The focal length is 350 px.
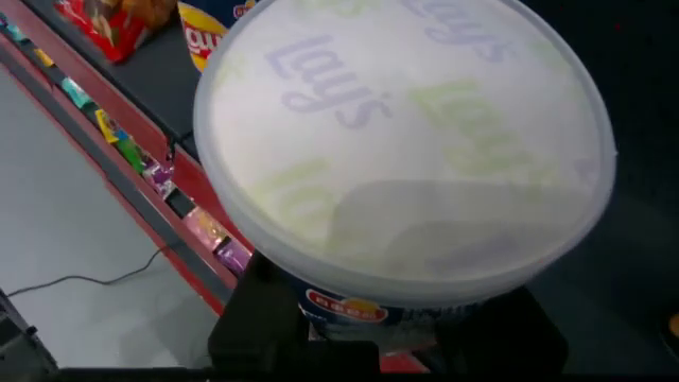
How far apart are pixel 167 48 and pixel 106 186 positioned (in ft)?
3.768

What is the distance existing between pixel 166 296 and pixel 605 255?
4.017ft

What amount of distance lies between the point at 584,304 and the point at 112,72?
56.4cm

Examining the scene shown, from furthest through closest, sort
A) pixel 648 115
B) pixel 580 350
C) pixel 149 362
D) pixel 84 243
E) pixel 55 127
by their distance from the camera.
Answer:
1. pixel 55 127
2. pixel 84 243
3. pixel 149 362
4. pixel 648 115
5. pixel 580 350

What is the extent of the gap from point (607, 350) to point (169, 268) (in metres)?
1.248

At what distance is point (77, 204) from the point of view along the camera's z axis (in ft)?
4.414

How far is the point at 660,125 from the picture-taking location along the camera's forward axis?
332mm

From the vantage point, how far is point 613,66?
1.076 feet

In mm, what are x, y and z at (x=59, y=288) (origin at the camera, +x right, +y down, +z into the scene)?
(-940, 327, 1182)

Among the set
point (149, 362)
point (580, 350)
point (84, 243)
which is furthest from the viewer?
point (84, 243)

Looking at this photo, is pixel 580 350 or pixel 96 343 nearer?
pixel 580 350

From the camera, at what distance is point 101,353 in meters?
1.085

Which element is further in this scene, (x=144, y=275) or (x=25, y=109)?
(x=25, y=109)

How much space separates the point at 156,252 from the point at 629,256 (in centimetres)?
131.8

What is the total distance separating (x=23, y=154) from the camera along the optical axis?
1.449 meters

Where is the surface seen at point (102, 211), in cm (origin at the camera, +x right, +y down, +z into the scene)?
(-89.9, 7.8, 133.2)

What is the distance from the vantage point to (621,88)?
33.4cm

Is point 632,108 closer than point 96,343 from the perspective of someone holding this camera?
Yes

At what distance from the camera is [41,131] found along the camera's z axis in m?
1.511

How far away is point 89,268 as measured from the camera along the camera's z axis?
1.220m

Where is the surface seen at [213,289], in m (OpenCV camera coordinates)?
(-0.398, 0.314, 1.121)

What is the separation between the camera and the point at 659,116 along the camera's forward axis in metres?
0.328

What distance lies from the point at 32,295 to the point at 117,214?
1.150 ft
